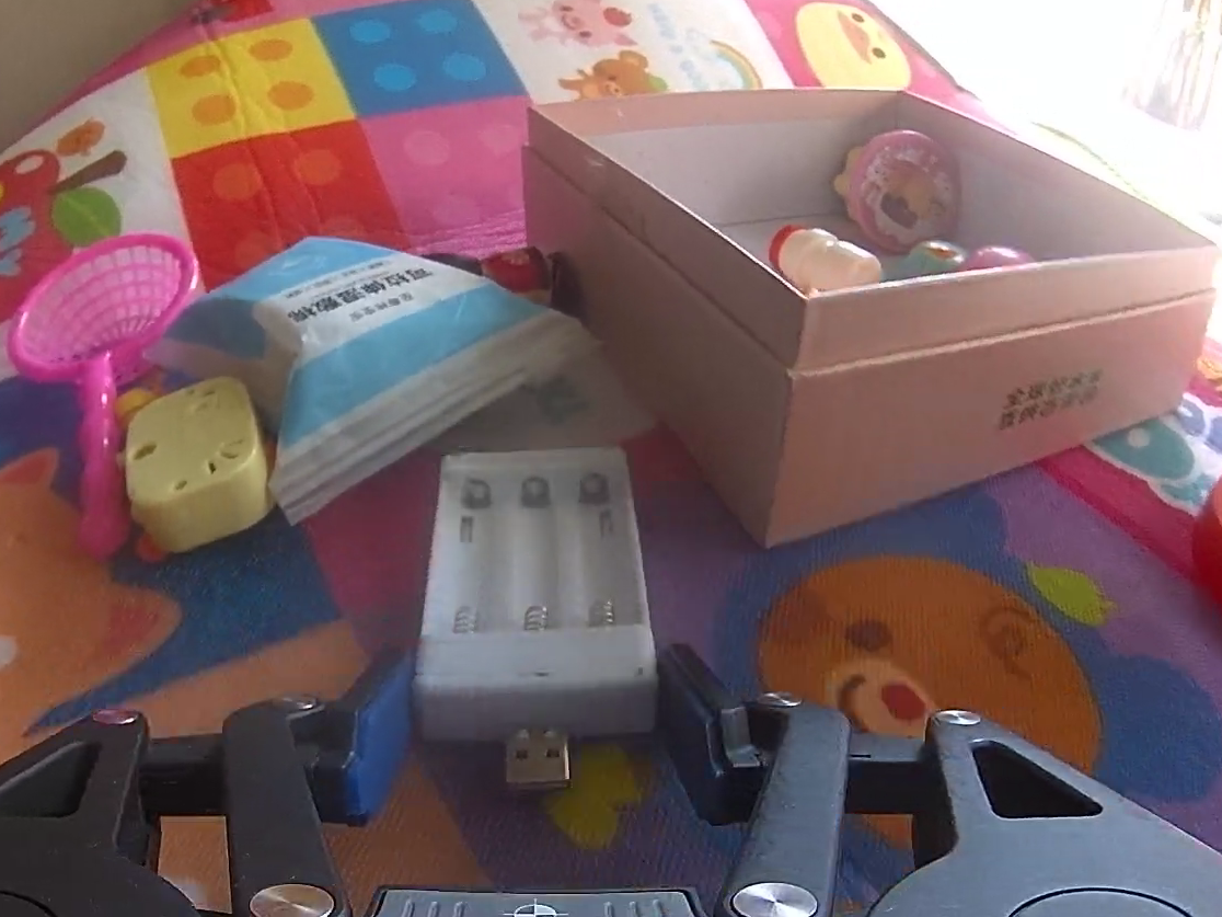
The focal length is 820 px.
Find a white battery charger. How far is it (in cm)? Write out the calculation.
Position in the image: (535, 579)
Edge pixels: (424, 607), (646, 597)
Apparent span = sqrt((646 - 424)**2 + (607 - 597)**2) = 222 px
Actual span ~ 4.0 cm
Depth = focal length * actual span / apparent span = 820 * 4.0 / 222 = 14.8 cm
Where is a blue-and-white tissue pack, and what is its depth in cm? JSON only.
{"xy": [366, 359], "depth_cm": 20.6}
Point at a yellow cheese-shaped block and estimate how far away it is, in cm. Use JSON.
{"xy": [196, 463], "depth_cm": 19.3}
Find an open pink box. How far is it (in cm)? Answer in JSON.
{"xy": [946, 392], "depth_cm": 18.4}
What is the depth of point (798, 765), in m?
0.087
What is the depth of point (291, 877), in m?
0.066
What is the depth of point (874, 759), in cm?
9.4
